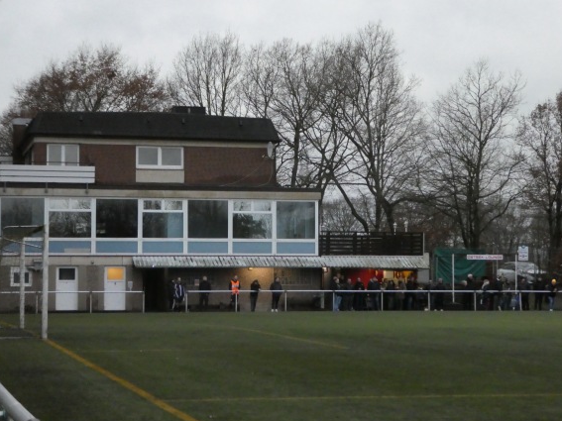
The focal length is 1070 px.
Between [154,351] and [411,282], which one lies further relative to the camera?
[411,282]

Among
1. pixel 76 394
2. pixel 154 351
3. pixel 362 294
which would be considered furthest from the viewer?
pixel 362 294

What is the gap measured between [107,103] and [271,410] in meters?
56.8

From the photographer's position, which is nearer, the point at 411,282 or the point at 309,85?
the point at 411,282

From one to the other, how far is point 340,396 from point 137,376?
355cm

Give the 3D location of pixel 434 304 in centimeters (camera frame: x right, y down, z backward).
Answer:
(693, 425, -4845)

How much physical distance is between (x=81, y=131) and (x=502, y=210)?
32612mm

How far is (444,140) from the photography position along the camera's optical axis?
66.4 metres

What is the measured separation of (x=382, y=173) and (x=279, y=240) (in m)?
16.4

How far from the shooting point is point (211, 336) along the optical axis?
25.1 m

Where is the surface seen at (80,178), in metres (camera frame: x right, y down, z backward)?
(-9.04, -1.43, -48.51)

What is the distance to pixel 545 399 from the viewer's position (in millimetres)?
13296

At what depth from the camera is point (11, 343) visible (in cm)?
2274

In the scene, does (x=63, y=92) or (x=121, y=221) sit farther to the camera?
(x=63, y=92)

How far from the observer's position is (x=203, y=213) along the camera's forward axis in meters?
50.1

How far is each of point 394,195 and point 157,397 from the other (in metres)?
54.3

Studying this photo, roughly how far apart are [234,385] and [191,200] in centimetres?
3565

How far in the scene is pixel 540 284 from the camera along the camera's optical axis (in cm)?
5217

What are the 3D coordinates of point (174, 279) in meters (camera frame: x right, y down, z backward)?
(-4.79, 3.13, -48.57)

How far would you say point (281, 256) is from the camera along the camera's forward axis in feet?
168

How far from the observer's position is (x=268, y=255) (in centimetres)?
5085

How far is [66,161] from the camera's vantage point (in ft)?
169

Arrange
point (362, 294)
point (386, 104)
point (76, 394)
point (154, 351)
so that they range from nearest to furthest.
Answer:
point (76, 394), point (154, 351), point (362, 294), point (386, 104)
